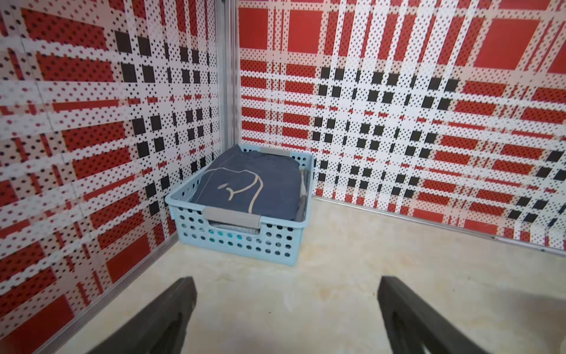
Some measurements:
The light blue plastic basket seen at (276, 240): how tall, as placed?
8.5cm
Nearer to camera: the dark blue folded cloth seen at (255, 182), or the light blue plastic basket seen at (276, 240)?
the light blue plastic basket
